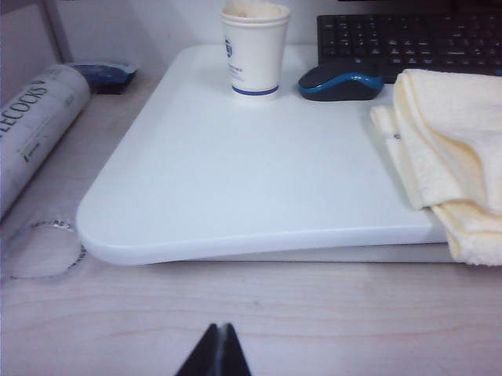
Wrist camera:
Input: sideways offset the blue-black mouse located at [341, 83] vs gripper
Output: The TCP must translate sideways to align with the blue-black mouse located at [341, 83], by 9.8cm right.
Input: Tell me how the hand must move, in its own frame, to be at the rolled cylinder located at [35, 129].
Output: Measured from the fingertips in the gripper's own frame, the rolled cylinder located at [35, 129] lies 22.7cm left, 4.8cm down and 29.2cm forward.
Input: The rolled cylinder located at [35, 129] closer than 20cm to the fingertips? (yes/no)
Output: no
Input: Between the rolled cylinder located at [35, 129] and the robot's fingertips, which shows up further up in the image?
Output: The rolled cylinder located at [35, 129] is further up in the image.
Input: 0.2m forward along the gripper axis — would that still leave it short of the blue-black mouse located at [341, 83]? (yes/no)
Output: yes
